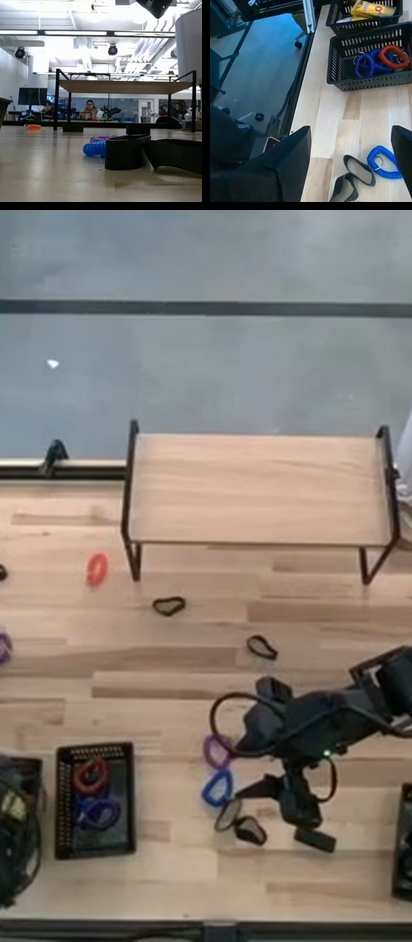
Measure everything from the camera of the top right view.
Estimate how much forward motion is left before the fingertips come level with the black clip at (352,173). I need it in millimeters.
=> 118
